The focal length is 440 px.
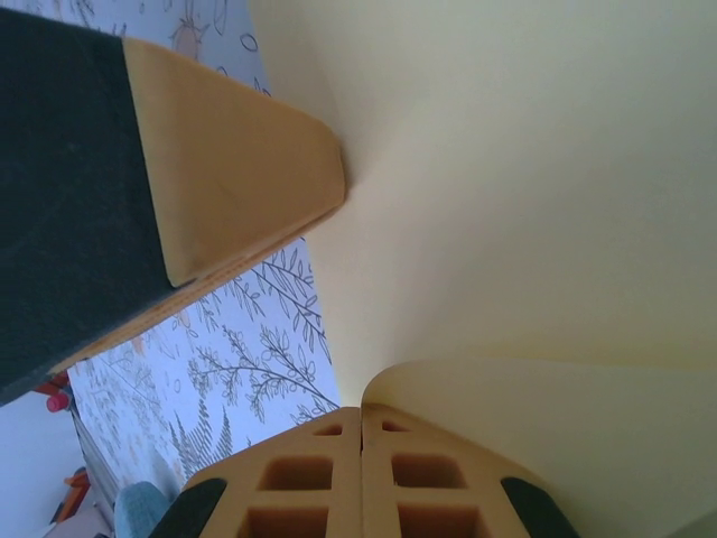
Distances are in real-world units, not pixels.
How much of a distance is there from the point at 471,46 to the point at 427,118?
0.042 ft

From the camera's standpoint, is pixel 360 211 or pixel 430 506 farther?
pixel 360 211

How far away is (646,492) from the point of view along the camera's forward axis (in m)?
0.060

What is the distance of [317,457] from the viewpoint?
0.234ft

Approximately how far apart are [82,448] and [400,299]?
69.9 centimetres

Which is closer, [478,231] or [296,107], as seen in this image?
[478,231]

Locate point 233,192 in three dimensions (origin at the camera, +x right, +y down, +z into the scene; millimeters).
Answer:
(-19, -12, 67)

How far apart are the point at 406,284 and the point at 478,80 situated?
1.51 inches

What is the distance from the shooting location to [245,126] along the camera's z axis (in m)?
0.070

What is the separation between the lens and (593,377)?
0.204 ft

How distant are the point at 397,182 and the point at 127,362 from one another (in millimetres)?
259

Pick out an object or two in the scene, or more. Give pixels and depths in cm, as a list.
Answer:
- sheet (525, 189): 6.4 cm

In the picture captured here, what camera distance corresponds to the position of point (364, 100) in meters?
0.082

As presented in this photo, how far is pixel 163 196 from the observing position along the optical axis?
61 mm

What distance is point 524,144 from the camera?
6.3cm

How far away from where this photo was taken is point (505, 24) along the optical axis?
0.060m

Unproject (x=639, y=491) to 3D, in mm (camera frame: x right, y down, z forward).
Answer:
(38, 31, 60)

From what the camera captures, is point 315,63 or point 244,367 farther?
point 244,367
